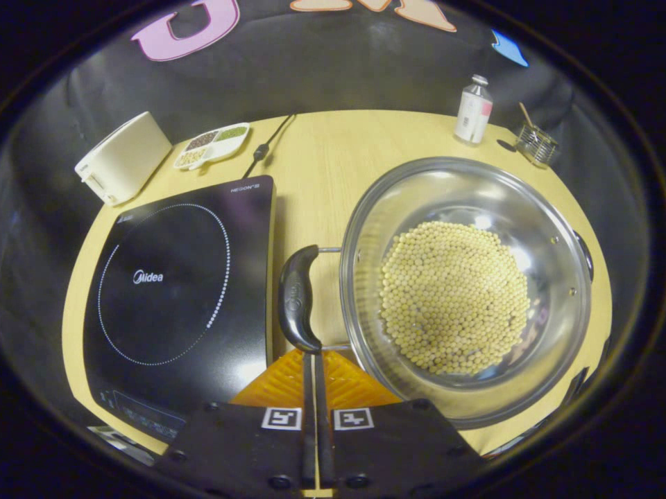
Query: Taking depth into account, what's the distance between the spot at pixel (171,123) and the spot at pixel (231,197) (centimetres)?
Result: 42.9 cm
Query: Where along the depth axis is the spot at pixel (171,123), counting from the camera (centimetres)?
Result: The depth is 34.5 cm.
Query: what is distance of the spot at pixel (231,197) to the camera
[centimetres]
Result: About 20.8 cm.
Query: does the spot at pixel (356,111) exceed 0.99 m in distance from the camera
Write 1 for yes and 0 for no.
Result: 0
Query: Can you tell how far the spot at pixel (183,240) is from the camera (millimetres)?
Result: 179 mm or so.
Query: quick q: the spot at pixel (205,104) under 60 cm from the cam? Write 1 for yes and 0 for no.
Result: 1
